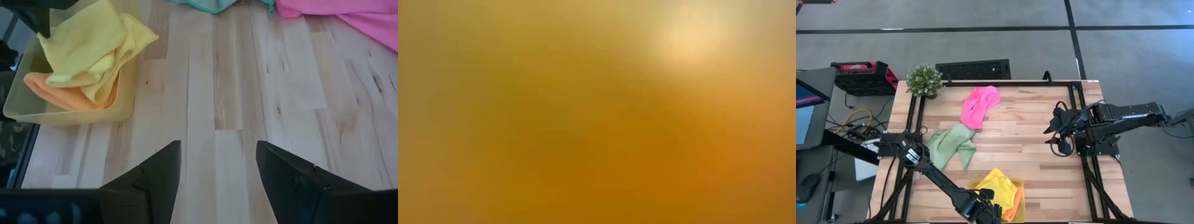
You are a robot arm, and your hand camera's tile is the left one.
[request] Give the horizontal offset in the image from the fingertips to the yellow tray at (x=119, y=108).
[reply] left 13.4 centimeters
